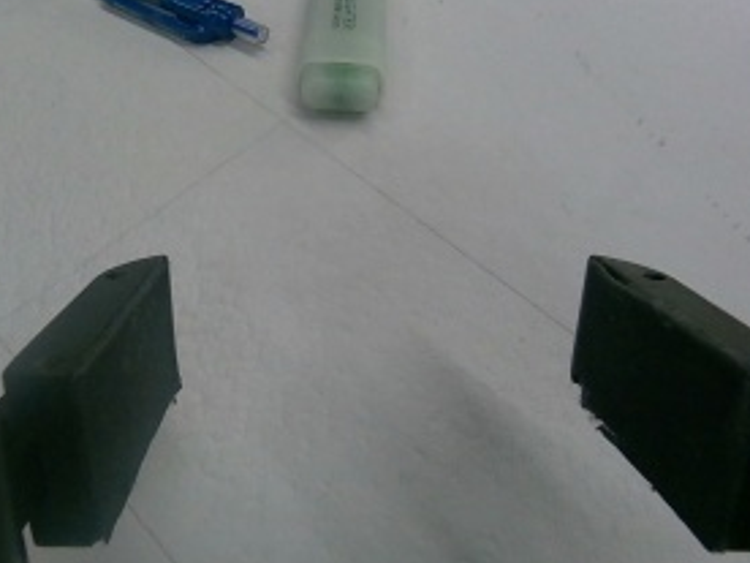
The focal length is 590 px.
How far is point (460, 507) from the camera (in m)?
0.116
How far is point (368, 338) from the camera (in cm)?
13.5
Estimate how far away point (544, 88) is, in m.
0.179
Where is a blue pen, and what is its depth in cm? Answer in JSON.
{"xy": [194, 14], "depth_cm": 18.5}
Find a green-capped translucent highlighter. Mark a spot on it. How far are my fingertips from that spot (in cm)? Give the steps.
Where the fingertips would meet: pixel (368, 305), depth ≈ 11.2 cm
Green-capped translucent highlighter: pixel (346, 50), depth ≈ 16.5 cm
Ahead = object depth - fingertip depth = 16.5 - 11.2 = 5.3 cm
Right of the fingertips ≈ -0.2 cm
Down from the fingertips ≈ -6.7 cm
Distance = √(ahead² + right² + down²) = √(5.3² + (-0.2)² + (-6.7)²) = 8.5 cm
